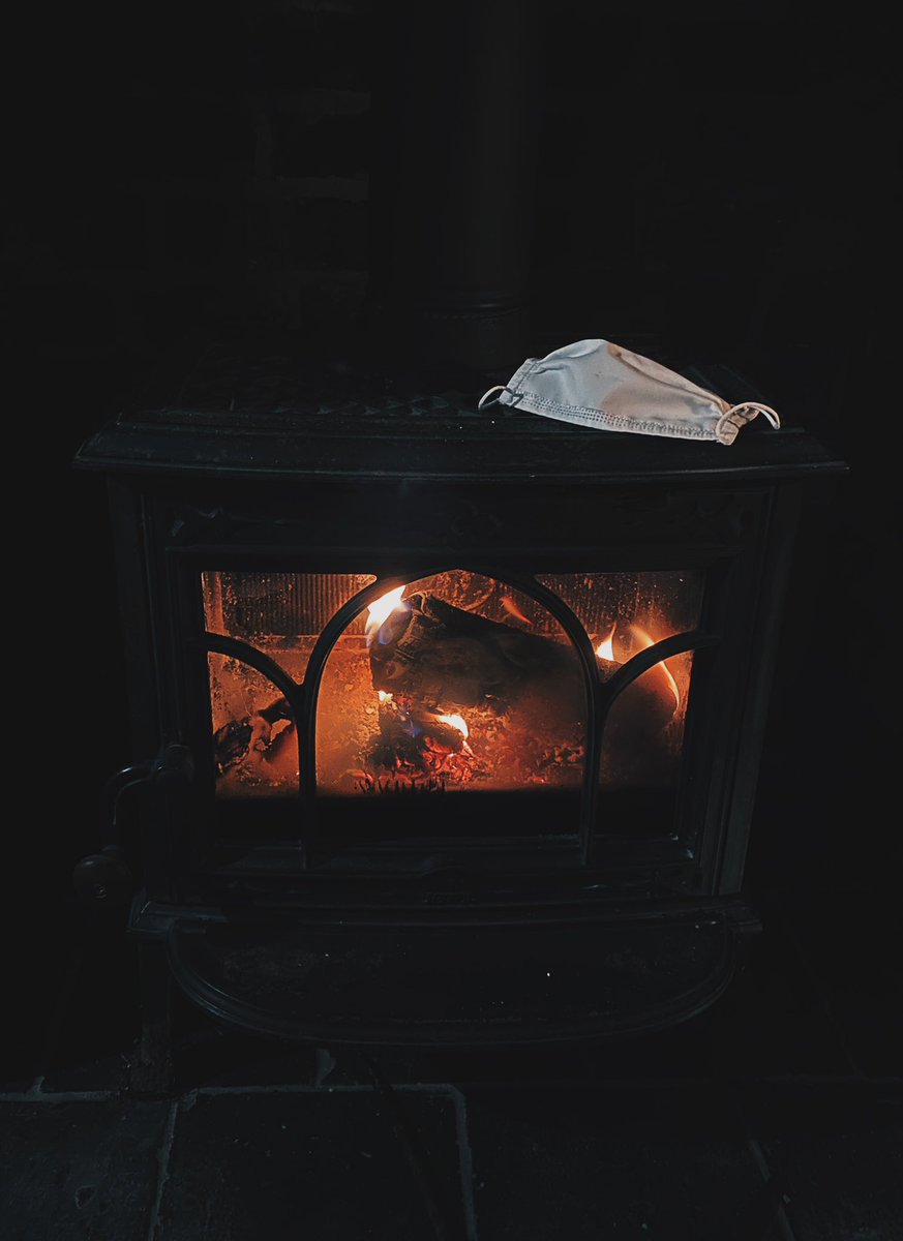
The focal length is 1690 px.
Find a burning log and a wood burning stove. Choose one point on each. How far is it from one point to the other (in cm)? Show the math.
Burning log: pixel (472, 662), depth ≈ 129.0 cm
Wood burning stove: pixel (437, 706), depth ≈ 131.0 cm
Difference in the image plane ≈ 4.4 cm
Depth difference = 131.0 - 129.0 = 2.0 cm
Total distance = sqrt(difference in the image plane^2 + depth difference^2) = sqrt(4.4^2 + 2.0^2) = 4.8 cm
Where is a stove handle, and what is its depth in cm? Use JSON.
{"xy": [113, 834], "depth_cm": 128.9}
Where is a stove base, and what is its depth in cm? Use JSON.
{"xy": [449, 974], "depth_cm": 129.3}
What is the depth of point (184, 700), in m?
1.245
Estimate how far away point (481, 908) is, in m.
1.316
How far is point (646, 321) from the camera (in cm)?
143.1
